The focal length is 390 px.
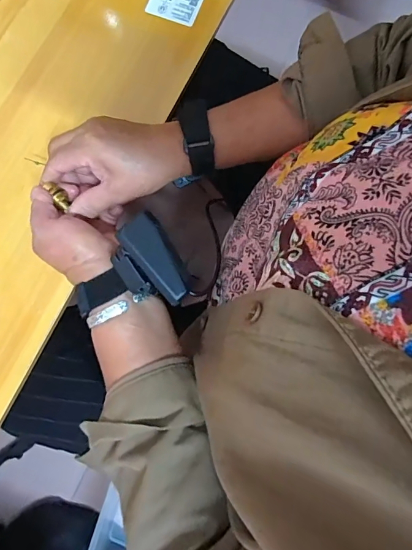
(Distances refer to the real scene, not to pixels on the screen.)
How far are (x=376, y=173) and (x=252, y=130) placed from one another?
167 millimetres

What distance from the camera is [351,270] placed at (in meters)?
0.196

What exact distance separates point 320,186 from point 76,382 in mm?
349

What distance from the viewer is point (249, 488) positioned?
0.199m

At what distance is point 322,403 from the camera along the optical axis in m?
0.182

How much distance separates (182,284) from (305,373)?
0.414ft

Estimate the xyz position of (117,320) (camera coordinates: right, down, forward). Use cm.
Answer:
(-6.7, 3.1, 30.3)

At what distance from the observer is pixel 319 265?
0.680ft

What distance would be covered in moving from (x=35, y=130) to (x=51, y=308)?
190 mm

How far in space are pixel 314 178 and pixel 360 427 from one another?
12.2 centimetres

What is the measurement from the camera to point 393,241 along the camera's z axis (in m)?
0.186

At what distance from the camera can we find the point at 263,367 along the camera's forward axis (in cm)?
21.0

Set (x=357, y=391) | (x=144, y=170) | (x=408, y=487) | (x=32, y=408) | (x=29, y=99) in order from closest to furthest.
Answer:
(x=408, y=487) < (x=357, y=391) < (x=144, y=170) < (x=29, y=99) < (x=32, y=408)

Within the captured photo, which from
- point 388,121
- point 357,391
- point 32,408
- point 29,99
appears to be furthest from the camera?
point 32,408

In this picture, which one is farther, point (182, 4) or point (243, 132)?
point (182, 4)

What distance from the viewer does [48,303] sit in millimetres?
415

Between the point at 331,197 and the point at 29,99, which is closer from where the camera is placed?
the point at 331,197

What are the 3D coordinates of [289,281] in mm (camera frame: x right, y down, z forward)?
(43, 1, 221)

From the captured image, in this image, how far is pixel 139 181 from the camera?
32.6 cm

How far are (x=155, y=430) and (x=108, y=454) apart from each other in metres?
0.039

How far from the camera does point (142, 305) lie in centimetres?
31.7

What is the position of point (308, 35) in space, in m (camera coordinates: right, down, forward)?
(0.094, -0.220, 0.333)

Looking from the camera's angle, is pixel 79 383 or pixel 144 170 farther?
pixel 79 383
